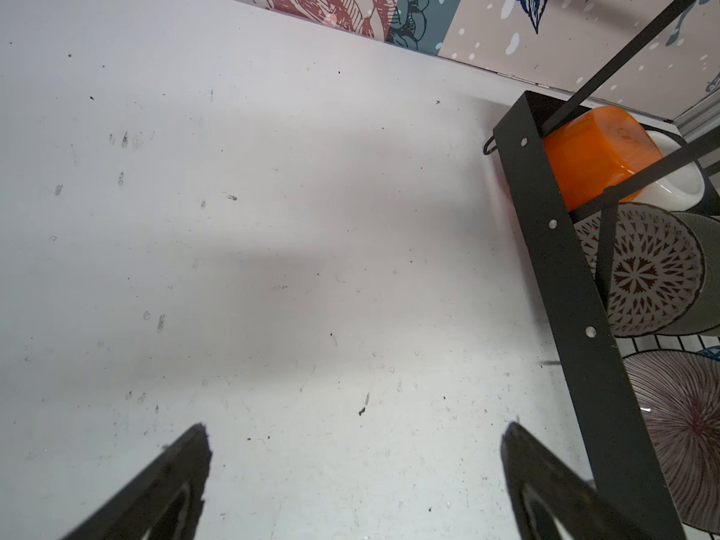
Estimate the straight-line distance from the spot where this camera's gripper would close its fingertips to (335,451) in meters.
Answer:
0.14

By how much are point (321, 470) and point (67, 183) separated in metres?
0.27

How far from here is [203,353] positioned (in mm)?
213

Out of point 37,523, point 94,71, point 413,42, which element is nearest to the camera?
point 37,523

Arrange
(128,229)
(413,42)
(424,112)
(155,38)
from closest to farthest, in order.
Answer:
(128,229)
(155,38)
(424,112)
(413,42)

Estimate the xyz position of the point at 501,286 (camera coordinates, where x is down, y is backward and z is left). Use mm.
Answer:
(16, -318, -146)

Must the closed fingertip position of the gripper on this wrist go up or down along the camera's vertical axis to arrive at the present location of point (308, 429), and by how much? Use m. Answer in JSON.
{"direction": "down", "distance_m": 0.057}

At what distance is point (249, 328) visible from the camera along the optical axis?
9.00 inches

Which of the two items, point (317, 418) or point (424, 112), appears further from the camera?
point (424, 112)

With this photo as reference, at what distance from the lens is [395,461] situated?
8.96 inches

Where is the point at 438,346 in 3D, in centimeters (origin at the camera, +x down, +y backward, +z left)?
(6.3, -27.1, -6.9)

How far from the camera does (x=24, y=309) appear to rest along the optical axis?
19.1 cm

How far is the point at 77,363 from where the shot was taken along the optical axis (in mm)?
190

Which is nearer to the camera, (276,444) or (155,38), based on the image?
(276,444)

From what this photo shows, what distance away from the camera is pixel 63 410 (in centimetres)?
18.0

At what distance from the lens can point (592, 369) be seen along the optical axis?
0.25m

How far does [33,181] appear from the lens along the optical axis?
21.8 cm

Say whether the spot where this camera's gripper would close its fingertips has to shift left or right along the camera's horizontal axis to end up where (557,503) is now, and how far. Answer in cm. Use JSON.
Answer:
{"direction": "right", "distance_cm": 4.7}

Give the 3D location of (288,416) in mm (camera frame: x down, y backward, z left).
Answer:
(97, -216, 51)

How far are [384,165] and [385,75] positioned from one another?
138 mm

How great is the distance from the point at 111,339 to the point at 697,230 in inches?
17.93

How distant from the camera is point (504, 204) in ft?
1.20

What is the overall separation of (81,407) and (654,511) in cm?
37.3

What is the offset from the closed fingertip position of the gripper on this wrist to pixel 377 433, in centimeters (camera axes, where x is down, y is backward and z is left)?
(6.6, -13.5, -1.5)

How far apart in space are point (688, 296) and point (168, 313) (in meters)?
0.41

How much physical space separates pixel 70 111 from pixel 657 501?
1.687 feet

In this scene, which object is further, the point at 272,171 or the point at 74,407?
the point at 272,171
